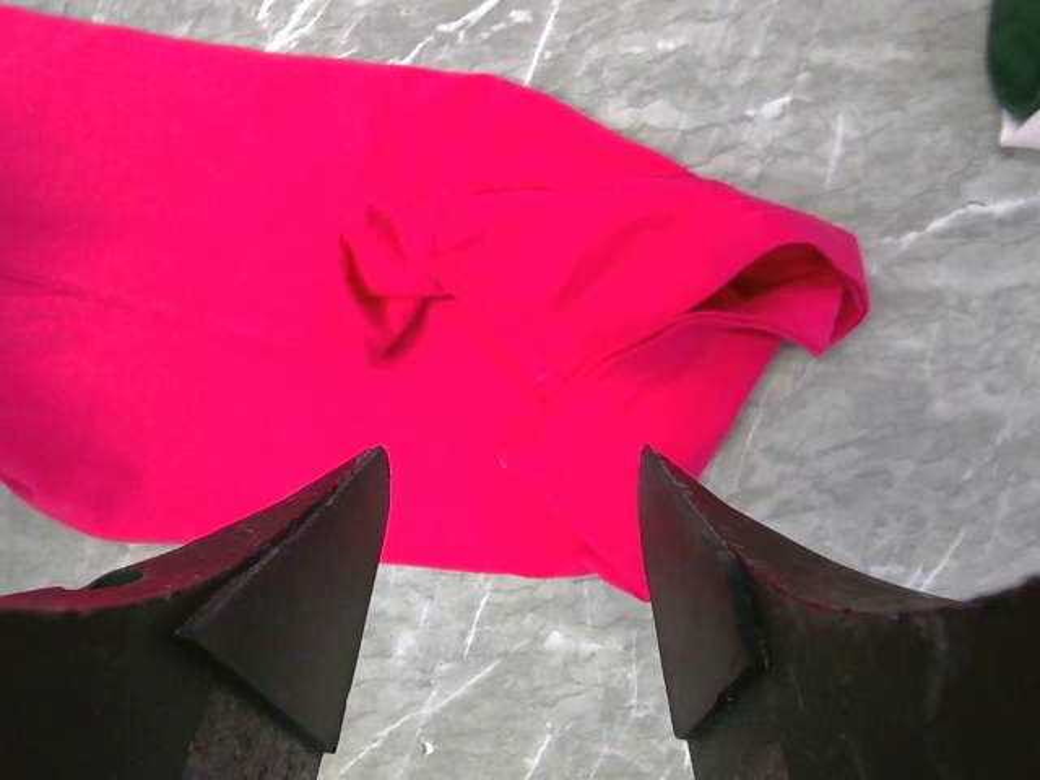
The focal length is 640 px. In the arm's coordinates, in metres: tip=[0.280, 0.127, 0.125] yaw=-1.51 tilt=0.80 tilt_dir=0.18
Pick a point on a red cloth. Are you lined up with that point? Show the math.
Red cloth: pixel (280, 267)
Going straight down, the gripper lands at: (557, 409)
Error right in the image ~ -0.118 m
Error up in the image ~ 0.059 m
Image right, in the arm's axes = (cos(yaw), sin(yaw)) = (cos(-1.51), sin(-1.51)) = (0.061, -0.998)
Image up, in the arm's axes = (-sin(yaw), cos(yaw)) = (0.998, 0.061)
Move = error right * image right + error up * image up = -0.118 * (0.061, -0.998) + 0.059 * (0.998, 0.061) = (0.052, 0.121) m
Target = tip + move = (0.280, 0.127) + (0.052, 0.121) = (0.332, 0.248) m
Length of the move = sqrt(0.052**2 + 0.121**2) = 0.132 m
Lined up (within 0.02 m)? 0.132 >= 0.02, so no
